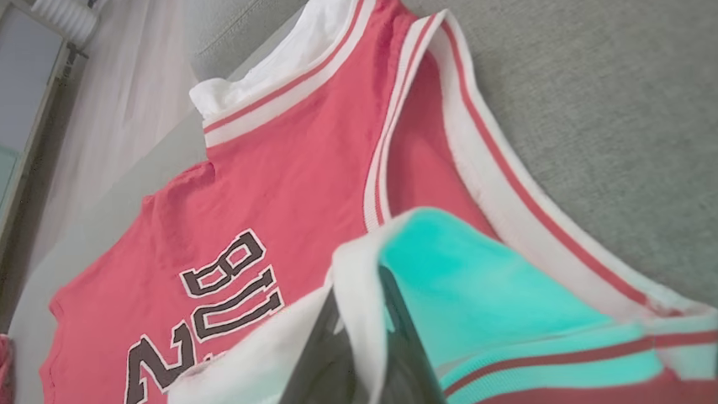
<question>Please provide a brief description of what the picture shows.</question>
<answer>The picture shows a red sleeveless jersey with white trim and dark lettering spread on a grey fabric surface, with dark gripper fingers at the bottom near a fold of white and turquoise-tinted cloth.</answer>
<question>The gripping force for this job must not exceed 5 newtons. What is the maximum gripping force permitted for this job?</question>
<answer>The maximum permitted gripping force is 5 newtons.</answer>
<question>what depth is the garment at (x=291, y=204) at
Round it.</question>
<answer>23 cm</answer>
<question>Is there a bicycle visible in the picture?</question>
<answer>No, there is no bicycle visible in the picture.</answer>
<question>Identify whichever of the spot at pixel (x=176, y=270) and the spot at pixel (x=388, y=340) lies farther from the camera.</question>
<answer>the spot at pixel (x=176, y=270)</answer>
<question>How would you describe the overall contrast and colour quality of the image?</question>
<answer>The image appears hazy and washed out, with low contrast.</answer>
